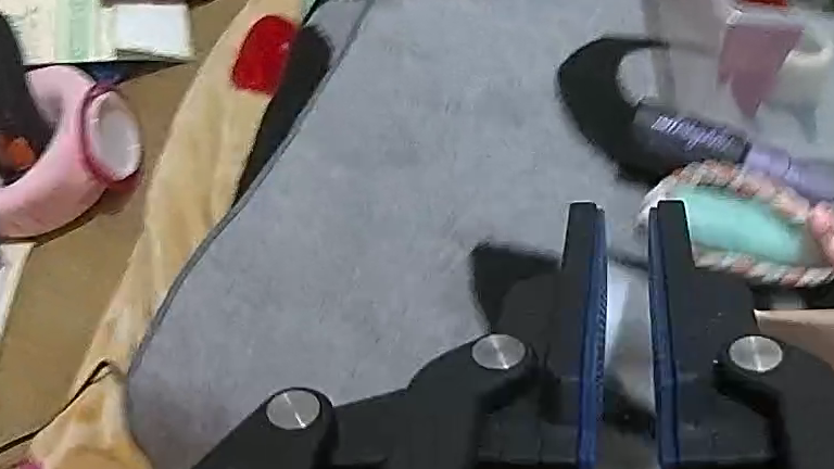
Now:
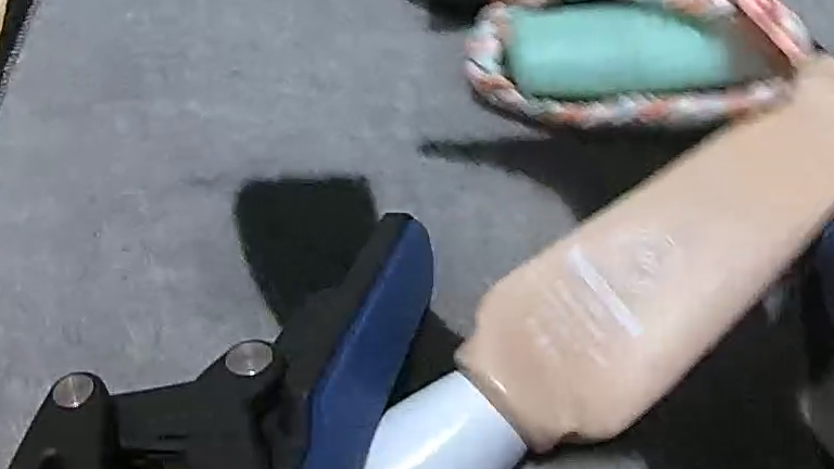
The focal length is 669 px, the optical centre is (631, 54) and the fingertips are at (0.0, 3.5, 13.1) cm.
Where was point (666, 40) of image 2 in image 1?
[765, 227]
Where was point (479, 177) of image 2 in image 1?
[629, 277]
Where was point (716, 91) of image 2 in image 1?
[786, 266]
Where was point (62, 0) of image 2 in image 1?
[351, 83]
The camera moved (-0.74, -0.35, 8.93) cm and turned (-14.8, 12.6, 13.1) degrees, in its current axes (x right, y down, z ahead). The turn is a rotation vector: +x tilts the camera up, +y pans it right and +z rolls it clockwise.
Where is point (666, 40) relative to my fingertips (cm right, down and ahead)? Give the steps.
Match in image 1: (765, 227)
Lens distortion: too large to triangulate
Estimated depth: about 14.4 cm
Right of the camera = (x - centre x) * depth / focal length = (666 - 631) * 14.4 / 669 = 0.8 cm
Down from the camera = (y - centre y) * depth / focal length = (40 - 54) * 14.4 / 669 = -0.3 cm
Offset = (right, down, depth) - fingertips = (0.8, -0.3, 14.4) - (0.0, 3.5, 13.1) = (0.8, -3.8, 1.3) cm
Between the fingers? no
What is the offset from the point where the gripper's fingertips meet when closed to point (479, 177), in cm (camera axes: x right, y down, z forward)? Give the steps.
Match in image 1: (629, 277)
Lens distortion: too large to triangulate
Estimated depth: about 13.3 cm
Right of the camera = (x - centre x) * depth / focal length = (479 - 631) * 13.3 / 669 = -3.0 cm
Down from the camera = (y - centre y) * depth / focal length = (177 - 54) * 13.3 / 669 = 2.4 cm
Offset = (right, down, depth) - fingertips = (-3.0, 2.4, 13.3) - (0.0, 3.5, 13.1) = (-3.0, -1.1, 0.2) cm
Between the fingers? maybe
